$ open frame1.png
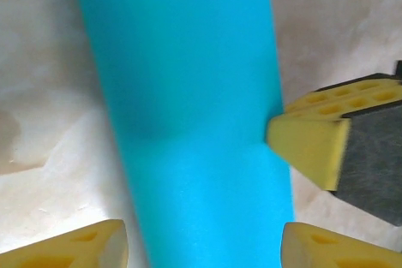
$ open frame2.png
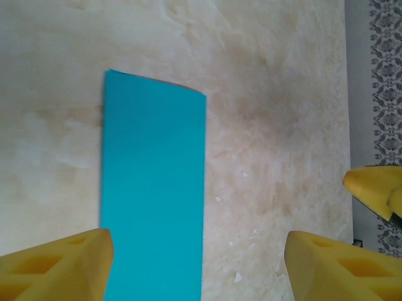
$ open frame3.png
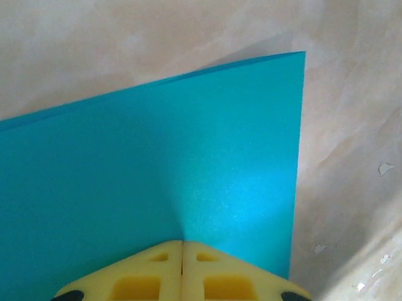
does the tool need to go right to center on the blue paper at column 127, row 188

No

